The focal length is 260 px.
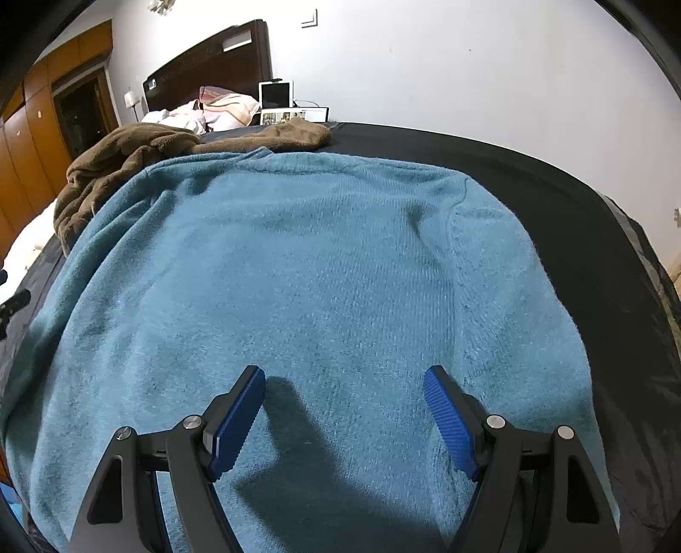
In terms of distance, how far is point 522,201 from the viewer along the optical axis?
9.55 inches

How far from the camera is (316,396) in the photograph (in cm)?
12.1

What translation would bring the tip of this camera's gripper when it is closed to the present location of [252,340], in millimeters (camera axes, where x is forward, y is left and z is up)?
(11, 53, 13)

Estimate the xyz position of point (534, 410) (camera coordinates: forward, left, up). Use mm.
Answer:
(93, -91, -53)

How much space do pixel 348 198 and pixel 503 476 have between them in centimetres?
22.3

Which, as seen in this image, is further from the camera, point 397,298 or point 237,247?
point 237,247

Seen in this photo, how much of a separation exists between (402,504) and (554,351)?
0.11 m

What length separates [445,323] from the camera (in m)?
0.14

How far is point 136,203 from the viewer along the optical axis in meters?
0.23

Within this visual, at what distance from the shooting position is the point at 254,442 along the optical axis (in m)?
0.11

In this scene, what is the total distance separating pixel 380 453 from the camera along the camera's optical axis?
0.341 feet

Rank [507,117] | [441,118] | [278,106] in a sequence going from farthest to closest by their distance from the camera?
[278,106] > [441,118] > [507,117]

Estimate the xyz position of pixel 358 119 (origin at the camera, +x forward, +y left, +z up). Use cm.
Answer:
(87.3, -5.4, 72.2)

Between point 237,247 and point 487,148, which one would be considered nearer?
point 237,247

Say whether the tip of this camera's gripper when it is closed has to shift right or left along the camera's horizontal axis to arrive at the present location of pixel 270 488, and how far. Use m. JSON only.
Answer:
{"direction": "left", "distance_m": 0.035}

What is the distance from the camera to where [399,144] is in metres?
0.33

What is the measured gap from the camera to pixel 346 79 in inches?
29.74

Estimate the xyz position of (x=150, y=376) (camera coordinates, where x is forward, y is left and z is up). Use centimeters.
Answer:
(12.4, 12.0, -4.7)

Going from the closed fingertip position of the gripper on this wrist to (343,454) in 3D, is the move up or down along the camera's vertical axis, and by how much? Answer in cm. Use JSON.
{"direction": "down", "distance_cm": 3.3}

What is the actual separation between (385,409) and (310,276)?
0.307ft

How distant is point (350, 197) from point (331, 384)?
0.537 ft

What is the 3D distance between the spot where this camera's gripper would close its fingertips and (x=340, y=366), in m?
0.005

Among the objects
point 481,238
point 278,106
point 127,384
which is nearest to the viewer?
point 127,384

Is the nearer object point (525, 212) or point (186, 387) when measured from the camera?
point (186, 387)

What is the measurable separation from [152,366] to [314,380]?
0.345 feet

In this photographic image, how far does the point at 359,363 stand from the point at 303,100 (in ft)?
4.00

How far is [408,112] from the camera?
2.475 ft
